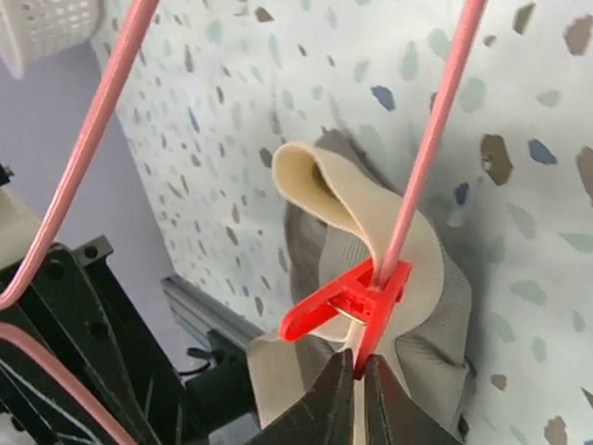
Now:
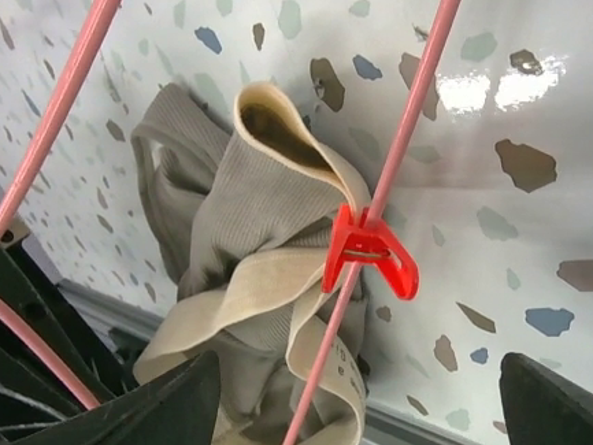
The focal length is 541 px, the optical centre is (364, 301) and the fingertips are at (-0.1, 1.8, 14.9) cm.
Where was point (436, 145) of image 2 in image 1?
out of view
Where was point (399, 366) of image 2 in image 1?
[501, 434]
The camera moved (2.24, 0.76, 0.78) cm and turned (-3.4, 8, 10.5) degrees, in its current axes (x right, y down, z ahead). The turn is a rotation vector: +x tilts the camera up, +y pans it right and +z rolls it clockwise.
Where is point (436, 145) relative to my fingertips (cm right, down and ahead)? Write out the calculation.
Match in image 1: out of view, so can't triangulate
Estimated depth ≈ 17.4 cm
Right of the camera = (x - centre x) * depth / focal length = (436 - 364) * 17.4 / 541 = 2.3 cm
Down from the camera = (y - centre y) * depth / focal length = (145 - 301) * 17.4 / 541 = -5.0 cm
Offset = (right, down, depth) - fingertips = (2.3, -5.0, 17.4) - (-0.1, 1.8, 14.9) = (2.4, -6.8, 2.5) cm
Between the fingers? no
